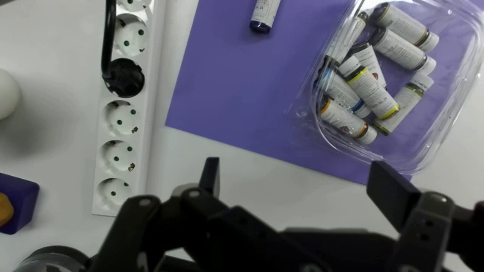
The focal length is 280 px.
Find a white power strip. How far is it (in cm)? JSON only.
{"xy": [125, 122], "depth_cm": 30.4}
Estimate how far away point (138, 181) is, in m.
0.30
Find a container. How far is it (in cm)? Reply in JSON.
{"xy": [451, 20], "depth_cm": 33.4}
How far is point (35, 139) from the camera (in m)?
0.32
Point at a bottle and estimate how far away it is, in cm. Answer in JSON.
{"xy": [362, 81], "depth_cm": 30.1}
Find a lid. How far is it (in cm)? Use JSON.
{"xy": [421, 79], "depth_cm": 31.4}
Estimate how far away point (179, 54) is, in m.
0.32
